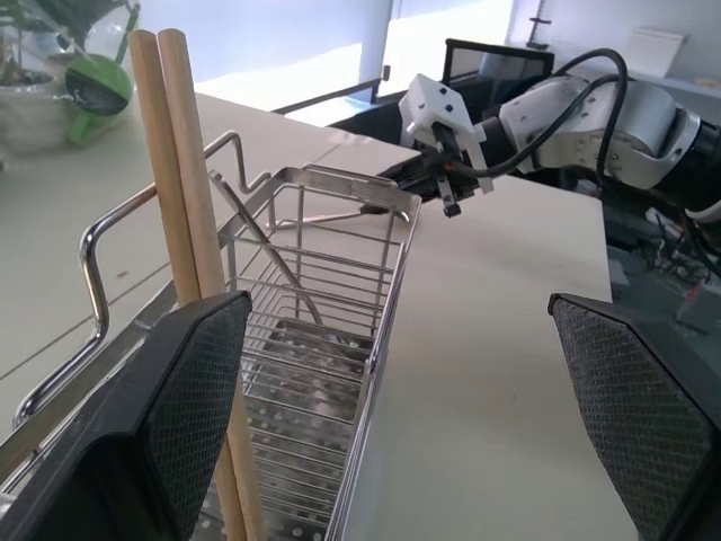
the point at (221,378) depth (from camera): 8.3 centimeters
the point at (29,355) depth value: 29.5 centimeters
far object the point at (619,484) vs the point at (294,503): The point at (294,503)
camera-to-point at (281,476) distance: 24.3 centimeters
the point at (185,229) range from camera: 12.9 centimeters
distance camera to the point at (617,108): 29.3 centimeters
